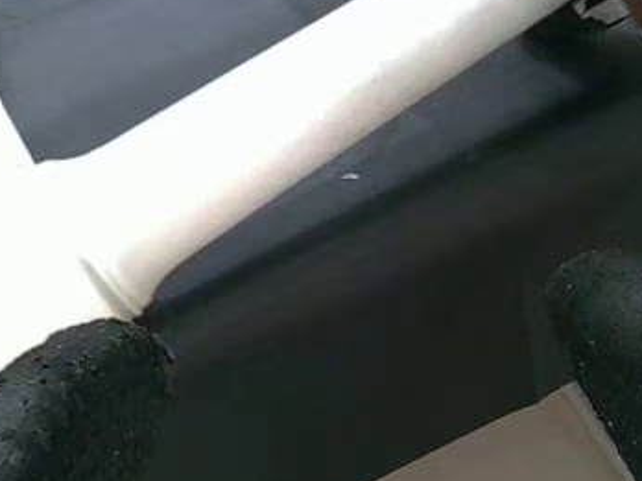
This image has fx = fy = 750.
- Let me know whether the spot at pixel (558, 140) is farther from the camera than 100 millimeters.
= Yes.
- Let me know whether the spot at pixel (316, 26) is farther from the camera than 150 millimeters.
= Yes.
- Let me know whether the spot at pixel (275, 352) is farther from the camera than 500 millimeters.
= No.
- Let me know whether the spot at pixel (190, 48) is farther from the camera than 170 millimeters.
= Yes.
- Let me know whether the spot at pixel (596, 271) is farther from the camera than 40 millimeters.
= Yes.
- Let me know whether the spot at pixel (622, 146) is farther from the camera than 100 millimeters.
= Yes.
- How far back from the lens is the spot at pixel (222, 295) in millimetres? Just the number.
= 228
